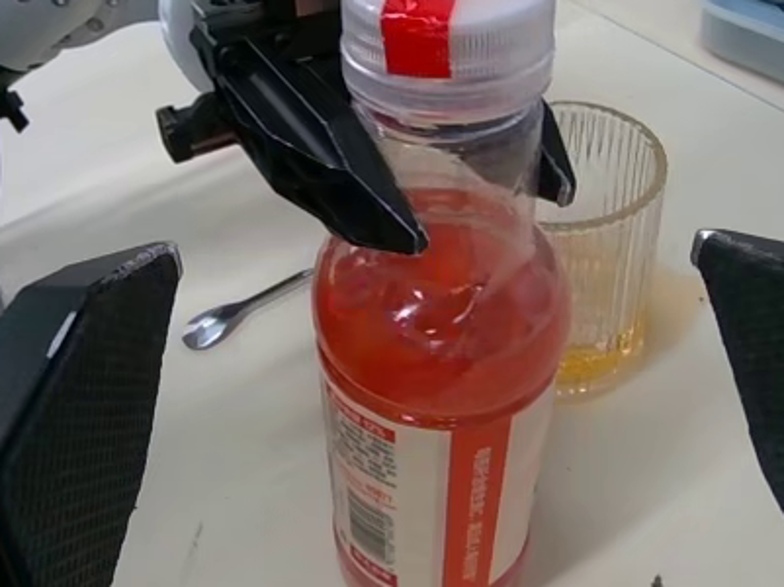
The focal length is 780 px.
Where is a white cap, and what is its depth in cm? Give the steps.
Pixel: (446, 40)
Edges: (343, 33), (552, 33)
Size in pixels = 552 - 343 = 209 px
True size ≈ 3.5 cm
Depth = focal length × true size / size in pixels = 780 × 3.5 / 209 = 13.1 cm
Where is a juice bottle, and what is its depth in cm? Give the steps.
Pixel: (440, 341)
Edges: (315, 290), (567, 290)
Size in pixels = 567 - 315 = 252 px
True size ≈ 5.7 cm
Depth = focal length × true size / size in pixels = 780 × 5.7 / 252 = 17.6 cm
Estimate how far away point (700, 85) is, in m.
0.429
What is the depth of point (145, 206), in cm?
40.7
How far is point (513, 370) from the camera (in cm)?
16.6
